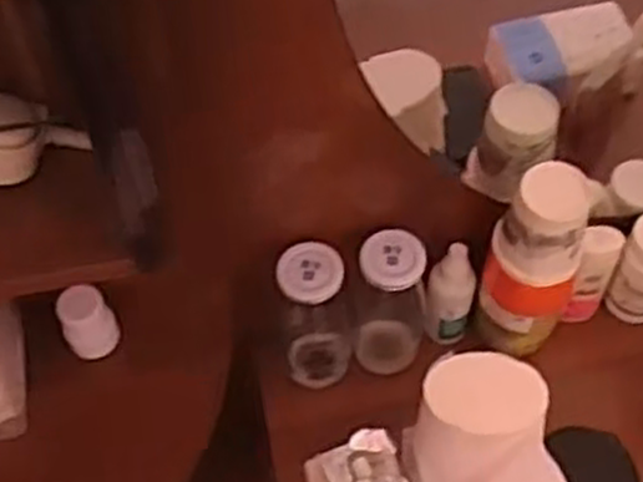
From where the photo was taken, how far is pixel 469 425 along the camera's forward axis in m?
0.69

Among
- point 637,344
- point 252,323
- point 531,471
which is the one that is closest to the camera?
point 531,471

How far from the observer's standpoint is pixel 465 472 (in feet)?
2.38

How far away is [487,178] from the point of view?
2.519 ft

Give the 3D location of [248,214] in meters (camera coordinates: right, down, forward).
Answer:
(-0.055, -0.020, 0.745)

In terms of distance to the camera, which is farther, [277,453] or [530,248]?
[277,453]

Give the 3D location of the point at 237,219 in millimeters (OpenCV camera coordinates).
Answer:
(-63, -16, 744)

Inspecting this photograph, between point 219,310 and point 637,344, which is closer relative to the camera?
point 219,310

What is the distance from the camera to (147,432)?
2.558 ft

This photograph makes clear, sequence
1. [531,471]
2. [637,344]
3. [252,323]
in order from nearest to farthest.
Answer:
[531,471] < [252,323] < [637,344]

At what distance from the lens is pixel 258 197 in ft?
2.43

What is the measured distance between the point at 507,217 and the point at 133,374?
314mm

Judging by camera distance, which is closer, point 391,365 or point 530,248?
point 530,248

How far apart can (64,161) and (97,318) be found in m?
0.16

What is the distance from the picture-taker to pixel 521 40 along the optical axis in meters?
0.99

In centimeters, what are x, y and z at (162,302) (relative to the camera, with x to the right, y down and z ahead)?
(-12.2, 4.7, 76.3)

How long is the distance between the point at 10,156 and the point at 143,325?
0.797 feet

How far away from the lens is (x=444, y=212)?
77.5 centimetres

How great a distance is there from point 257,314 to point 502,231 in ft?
0.67

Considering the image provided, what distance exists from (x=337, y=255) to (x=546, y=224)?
0.16 metres

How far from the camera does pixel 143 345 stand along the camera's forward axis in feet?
2.53

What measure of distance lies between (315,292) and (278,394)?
0.473 feet

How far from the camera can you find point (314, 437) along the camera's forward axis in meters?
0.83
